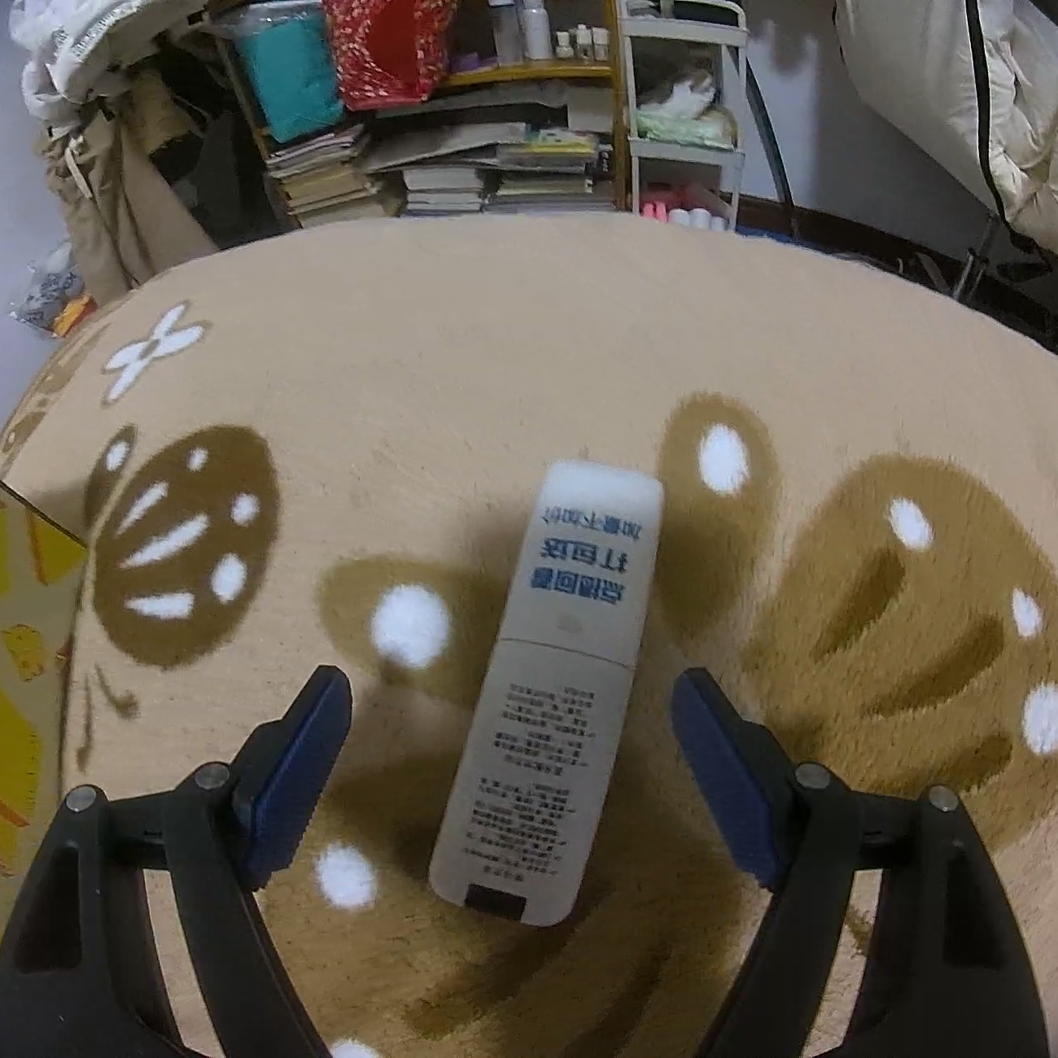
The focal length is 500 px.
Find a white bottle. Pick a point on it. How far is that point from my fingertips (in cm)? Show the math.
Where the fingertips would meet: at (513, 679), depth ~ 12.9 cm
White bottle: at (523, 810), depth ~ 11.7 cm
Ahead = object depth - fingertip depth = 11.7 - 12.9 = -1.2 cm
Right of the fingertips ~ 0.3 cm
Down from the fingertips ~ 3.3 cm
Distance = sqrt(ahead**2 + right**2 + down**2) = sqrt((-1.2)**2 + 0.3**2 + 3.3**2) = 3.5 cm
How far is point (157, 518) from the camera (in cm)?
19.0
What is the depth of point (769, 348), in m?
0.192
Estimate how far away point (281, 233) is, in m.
0.881
